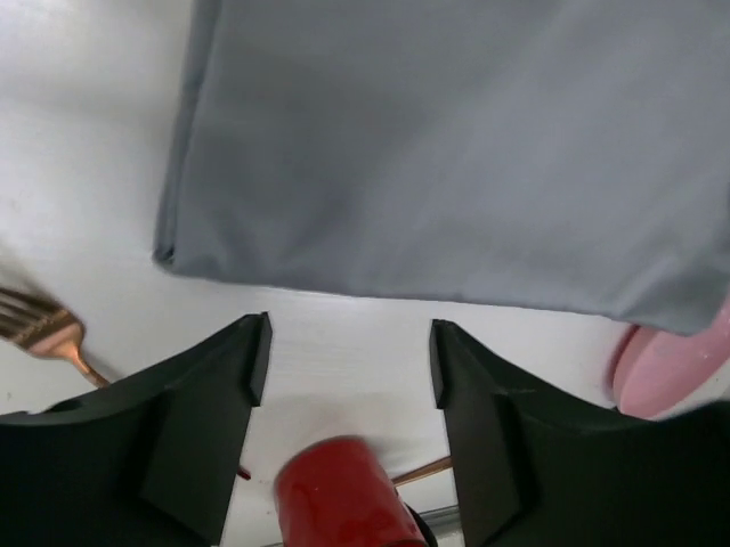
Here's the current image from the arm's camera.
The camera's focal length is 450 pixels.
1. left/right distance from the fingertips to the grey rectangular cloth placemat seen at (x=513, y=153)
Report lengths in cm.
8.9 right
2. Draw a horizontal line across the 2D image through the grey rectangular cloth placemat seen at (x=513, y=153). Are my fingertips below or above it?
below
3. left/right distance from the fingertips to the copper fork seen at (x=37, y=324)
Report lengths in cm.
13.6 left
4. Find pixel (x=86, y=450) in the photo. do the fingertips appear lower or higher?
higher
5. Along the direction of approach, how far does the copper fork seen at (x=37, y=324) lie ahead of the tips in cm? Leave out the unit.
2.3
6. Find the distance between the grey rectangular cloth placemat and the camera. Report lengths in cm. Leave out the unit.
25.4
